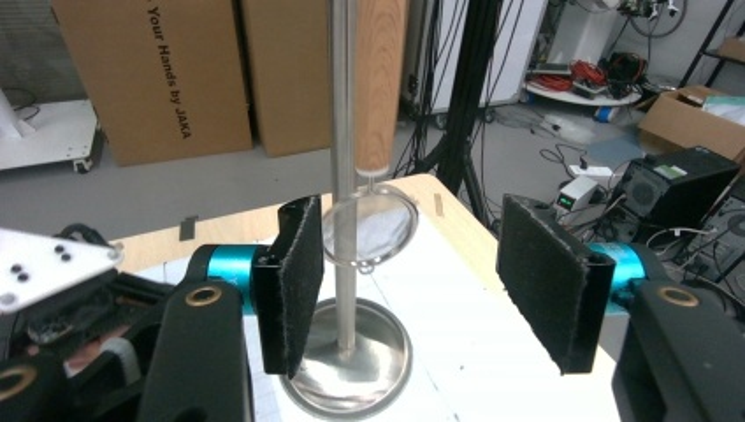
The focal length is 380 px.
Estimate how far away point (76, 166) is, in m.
1.69
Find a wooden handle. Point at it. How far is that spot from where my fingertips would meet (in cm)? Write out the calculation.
Where the fingertips would meet: at (402, 239), depth ≈ 11.2 cm
Wooden handle: at (382, 27), depth ≈ 17.8 cm
Ahead = object depth - fingertip depth = 17.8 - 11.2 = 6.6 cm
Right of the fingertips ≈ -0.4 cm
Down from the fingertips ≈ -9.4 cm
Straight-line distance = sqrt(ahead^2 + right^2 + down^2) = sqrt(6.6^2 + (-0.4)^2 + (-9.4)^2) = 11.5 cm
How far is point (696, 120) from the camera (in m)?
2.00
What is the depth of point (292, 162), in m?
1.89
